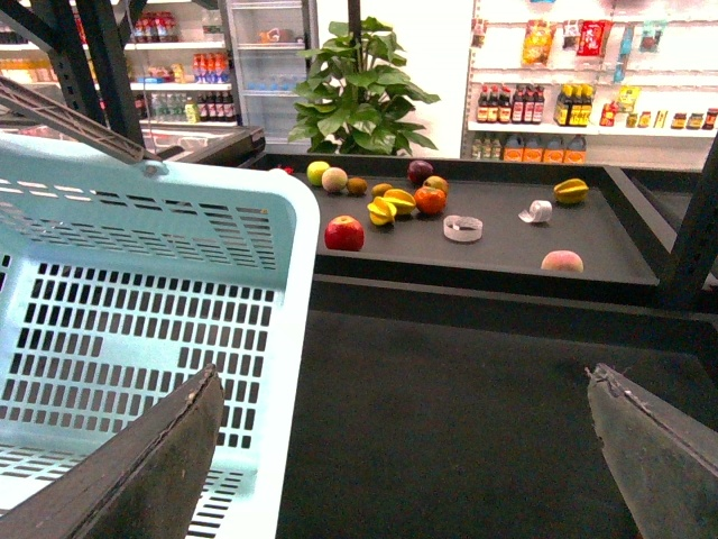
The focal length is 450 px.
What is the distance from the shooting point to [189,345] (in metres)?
0.47

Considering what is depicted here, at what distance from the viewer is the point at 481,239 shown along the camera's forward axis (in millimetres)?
1105

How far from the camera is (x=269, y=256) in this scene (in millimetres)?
404

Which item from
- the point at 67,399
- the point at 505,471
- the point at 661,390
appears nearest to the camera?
the point at 67,399

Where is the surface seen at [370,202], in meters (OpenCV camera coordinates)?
(0.032, -0.211, 1.309)

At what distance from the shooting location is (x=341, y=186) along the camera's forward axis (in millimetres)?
1377

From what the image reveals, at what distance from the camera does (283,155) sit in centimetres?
155.8

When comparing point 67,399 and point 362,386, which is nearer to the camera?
point 67,399

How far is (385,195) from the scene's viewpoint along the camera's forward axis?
123.2cm

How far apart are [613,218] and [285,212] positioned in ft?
3.81

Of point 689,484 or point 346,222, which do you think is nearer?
point 689,484

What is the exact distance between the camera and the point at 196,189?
11.68 inches

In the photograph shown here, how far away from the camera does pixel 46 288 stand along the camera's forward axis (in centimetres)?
48.9

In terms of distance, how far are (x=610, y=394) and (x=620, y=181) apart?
1372mm

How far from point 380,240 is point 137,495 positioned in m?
1.05

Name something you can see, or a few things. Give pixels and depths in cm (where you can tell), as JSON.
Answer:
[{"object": "mango", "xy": [570, 191], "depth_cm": 127.9}, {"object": "dark desk", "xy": [493, 256]}]

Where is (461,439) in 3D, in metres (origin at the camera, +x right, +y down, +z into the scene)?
(0.137, 0.220, 0.597)

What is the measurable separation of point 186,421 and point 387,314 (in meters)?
0.75
